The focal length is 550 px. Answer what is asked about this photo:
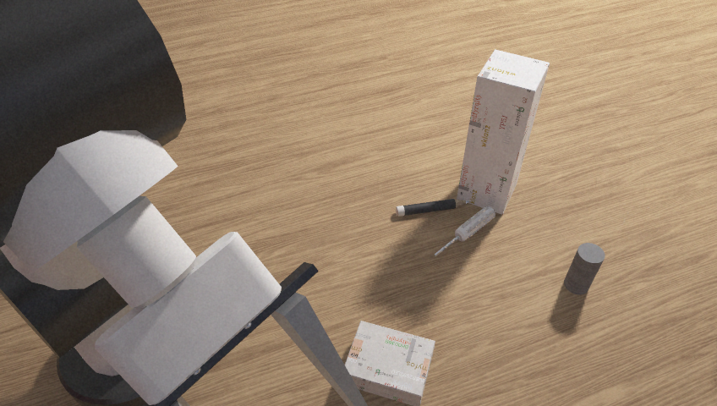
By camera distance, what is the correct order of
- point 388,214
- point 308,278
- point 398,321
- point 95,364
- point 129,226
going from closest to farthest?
point 129,226, point 308,278, point 95,364, point 398,321, point 388,214

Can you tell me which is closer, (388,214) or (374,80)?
(388,214)

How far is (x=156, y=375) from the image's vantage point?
0.27 meters

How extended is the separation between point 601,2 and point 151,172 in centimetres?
122.4

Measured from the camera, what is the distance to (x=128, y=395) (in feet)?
1.86

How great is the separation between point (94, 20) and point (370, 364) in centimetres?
45.8

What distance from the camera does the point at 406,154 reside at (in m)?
0.87

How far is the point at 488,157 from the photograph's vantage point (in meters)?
0.72

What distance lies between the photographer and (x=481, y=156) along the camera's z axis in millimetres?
728

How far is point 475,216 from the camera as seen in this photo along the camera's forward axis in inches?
29.69

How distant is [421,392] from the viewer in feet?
1.88

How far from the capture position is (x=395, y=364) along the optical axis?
59.4cm

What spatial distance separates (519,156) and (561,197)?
0.445ft

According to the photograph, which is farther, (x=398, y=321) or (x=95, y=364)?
(x=398, y=321)

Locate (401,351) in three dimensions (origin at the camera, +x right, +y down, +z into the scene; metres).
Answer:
(0.047, 0.163, 0.604)

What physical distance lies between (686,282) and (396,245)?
1.218 ft

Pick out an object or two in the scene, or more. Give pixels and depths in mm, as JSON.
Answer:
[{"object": "marker", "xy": [429, 206], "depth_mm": 776}, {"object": "box", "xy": [390, 363], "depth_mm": 595}, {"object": "screwdriver", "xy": [471, 226], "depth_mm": 742}]

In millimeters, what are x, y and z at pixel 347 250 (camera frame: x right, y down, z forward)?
(-15, 64, 739)
